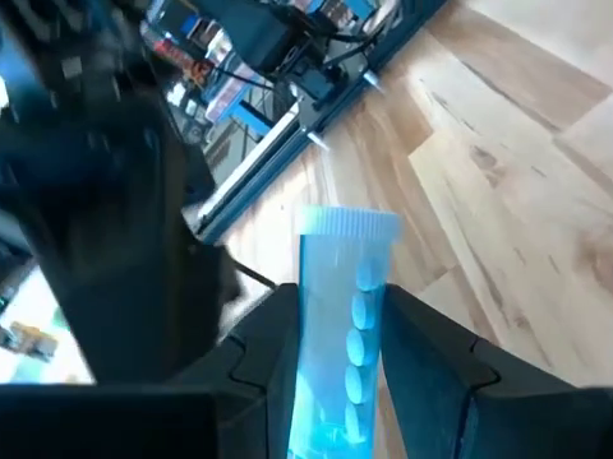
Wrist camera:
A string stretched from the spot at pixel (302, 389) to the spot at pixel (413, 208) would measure 268 mm.
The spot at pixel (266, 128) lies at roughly 1667 mm from the camera.
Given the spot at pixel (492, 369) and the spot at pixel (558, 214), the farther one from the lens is the spot at pixel (558, 214).
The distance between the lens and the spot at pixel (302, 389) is 98 mm.
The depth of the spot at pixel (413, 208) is 344 mm.
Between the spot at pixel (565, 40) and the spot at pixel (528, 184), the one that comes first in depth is the spot at pixel (528, 184).
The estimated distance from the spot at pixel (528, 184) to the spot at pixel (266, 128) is 1485 mm.
